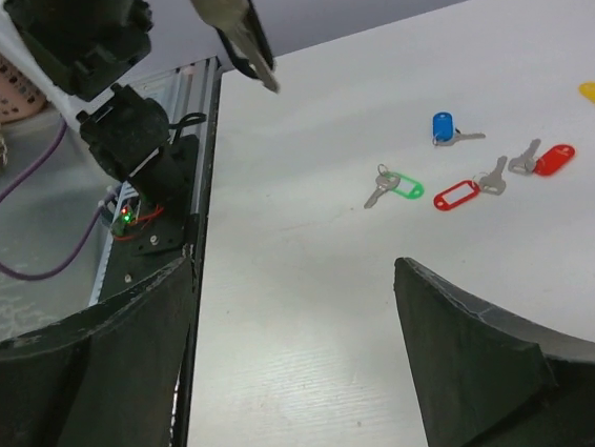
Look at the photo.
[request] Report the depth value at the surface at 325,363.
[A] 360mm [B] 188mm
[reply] [A]
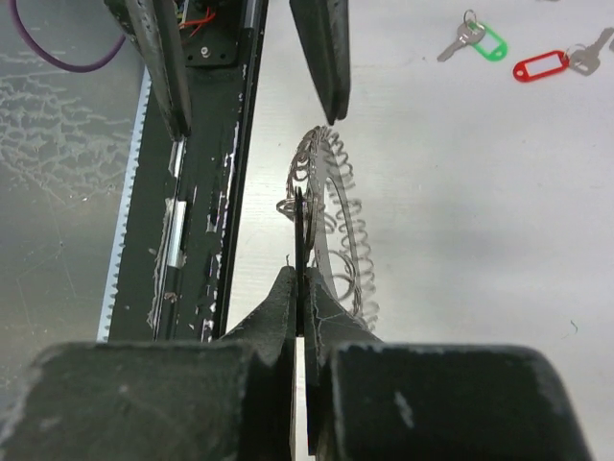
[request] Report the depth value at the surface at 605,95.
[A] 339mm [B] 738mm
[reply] [A]
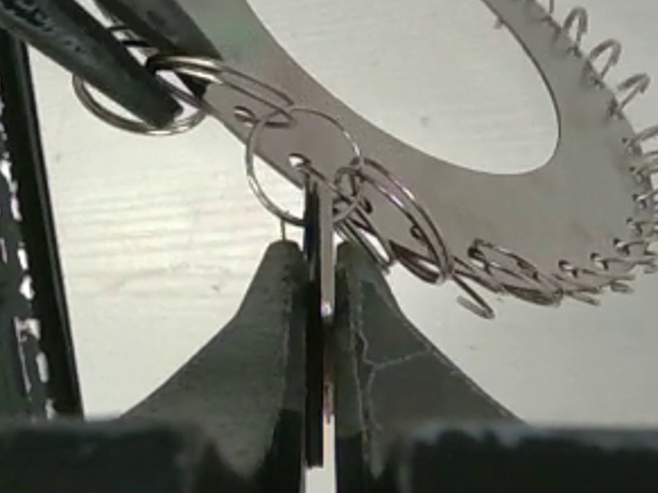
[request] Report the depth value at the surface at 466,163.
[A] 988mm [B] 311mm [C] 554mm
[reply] [B]
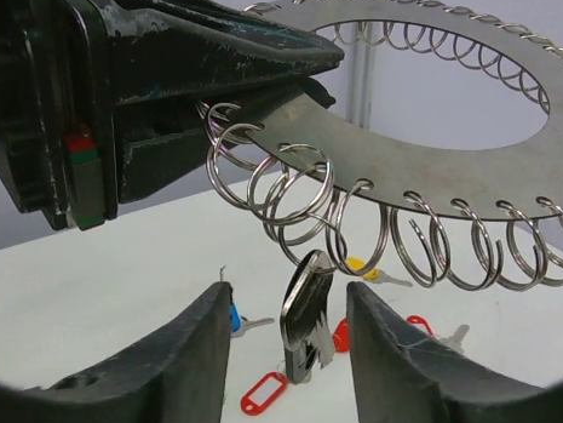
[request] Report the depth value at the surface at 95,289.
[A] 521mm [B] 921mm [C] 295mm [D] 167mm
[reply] [A]
